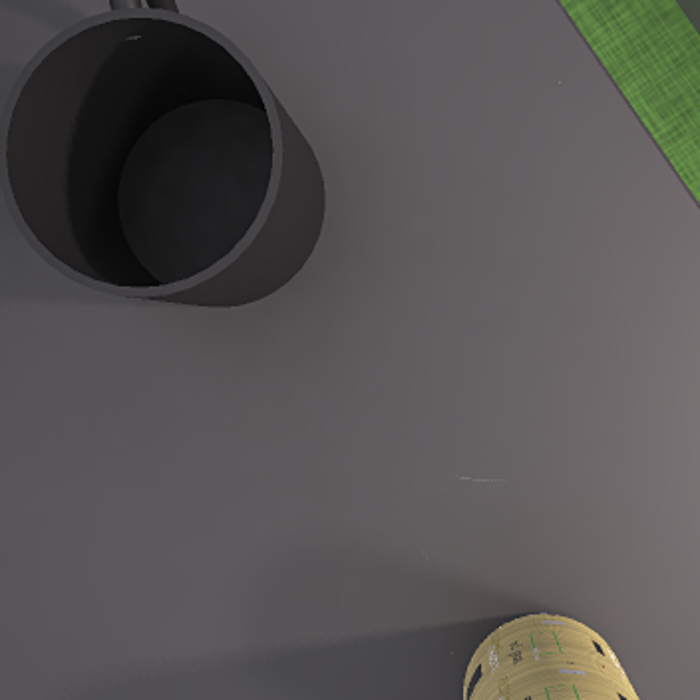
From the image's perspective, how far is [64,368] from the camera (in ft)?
1.407

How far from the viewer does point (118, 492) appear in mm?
427

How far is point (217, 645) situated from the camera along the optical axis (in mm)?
424

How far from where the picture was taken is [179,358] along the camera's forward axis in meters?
0.424

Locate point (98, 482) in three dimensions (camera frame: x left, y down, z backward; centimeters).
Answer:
(10.5, 5.5, -42.8)

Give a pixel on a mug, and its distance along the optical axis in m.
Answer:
[158,156], 0.420 m

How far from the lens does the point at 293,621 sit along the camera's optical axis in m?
0.421

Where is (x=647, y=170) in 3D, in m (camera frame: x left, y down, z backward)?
(-0.121, -0.074, -0.405)

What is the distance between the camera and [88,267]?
0.337m

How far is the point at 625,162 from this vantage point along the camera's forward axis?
1.332ft

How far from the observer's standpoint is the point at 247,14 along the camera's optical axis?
0.420 metres
